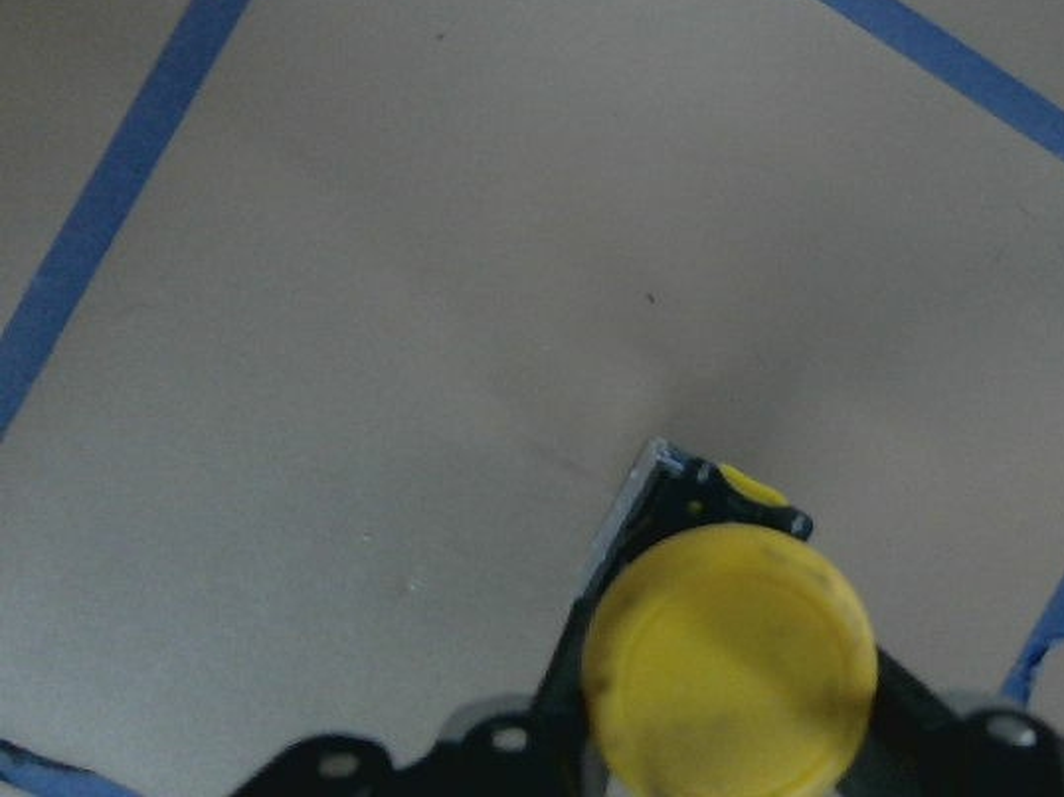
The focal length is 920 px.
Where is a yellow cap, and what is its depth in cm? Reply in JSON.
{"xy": [732, 663], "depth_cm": 12.6}
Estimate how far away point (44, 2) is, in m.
0.19
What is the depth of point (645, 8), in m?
0.21
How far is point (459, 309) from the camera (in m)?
0.21
